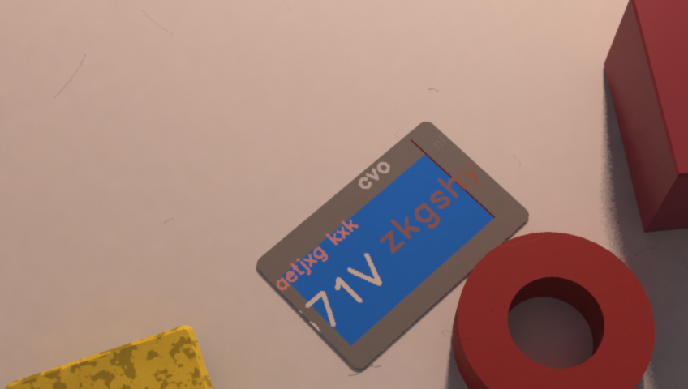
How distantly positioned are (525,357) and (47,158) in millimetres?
186

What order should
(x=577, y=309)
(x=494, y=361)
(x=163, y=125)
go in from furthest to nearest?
1. (x=163, y=125)
2. (x=577, y=309)
3. (x=494, y=361)

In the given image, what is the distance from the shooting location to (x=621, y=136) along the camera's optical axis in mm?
454

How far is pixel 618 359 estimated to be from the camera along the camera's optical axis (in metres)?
0.399

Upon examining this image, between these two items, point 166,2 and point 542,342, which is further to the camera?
point 166,2

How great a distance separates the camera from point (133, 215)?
0.439m

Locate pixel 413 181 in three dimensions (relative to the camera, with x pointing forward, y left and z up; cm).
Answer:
(44.6, -2.5, 0.5)

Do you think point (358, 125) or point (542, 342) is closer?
point (542, 342)

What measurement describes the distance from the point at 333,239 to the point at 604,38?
5.32 inches

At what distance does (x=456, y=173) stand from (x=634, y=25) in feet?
0.267

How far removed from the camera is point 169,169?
0.447m

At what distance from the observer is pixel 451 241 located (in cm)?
43.6

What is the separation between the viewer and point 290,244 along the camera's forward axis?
43.4 centimetres

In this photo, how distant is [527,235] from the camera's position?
0.417 meters

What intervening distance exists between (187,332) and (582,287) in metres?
0.132

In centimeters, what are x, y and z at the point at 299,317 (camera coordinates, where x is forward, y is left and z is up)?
(42.3, 1.5, -4.2)

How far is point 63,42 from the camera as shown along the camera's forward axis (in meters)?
0.470

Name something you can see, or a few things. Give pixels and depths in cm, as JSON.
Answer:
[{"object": "card", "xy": [392, 243], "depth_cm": 43.5}]
